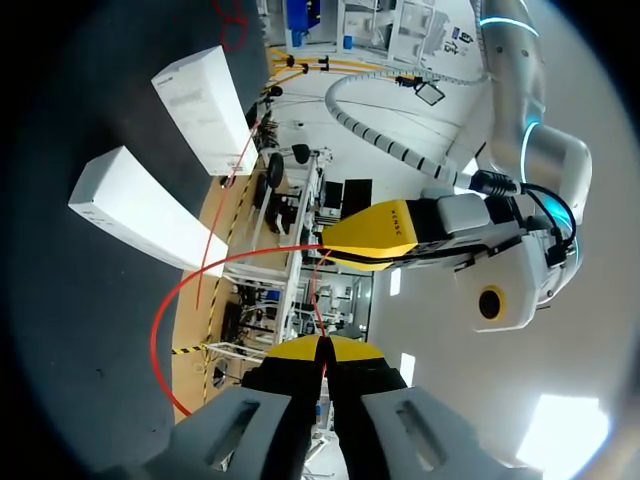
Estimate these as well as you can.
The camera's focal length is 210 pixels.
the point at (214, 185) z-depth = 1.598 m.
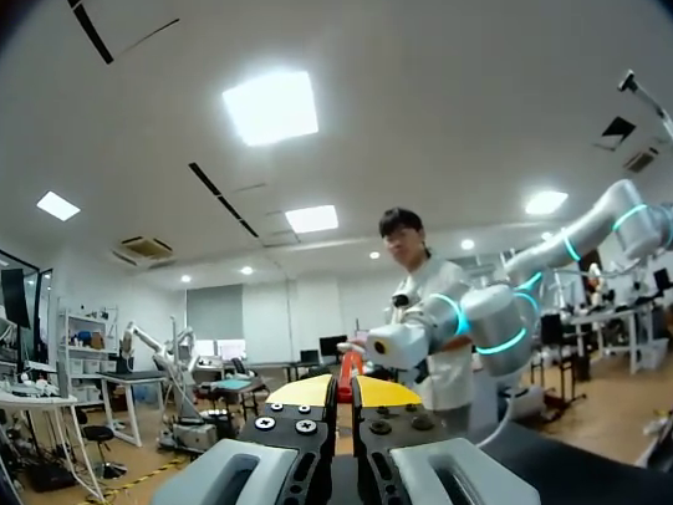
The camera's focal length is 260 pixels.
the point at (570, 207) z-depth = 3.264 m.
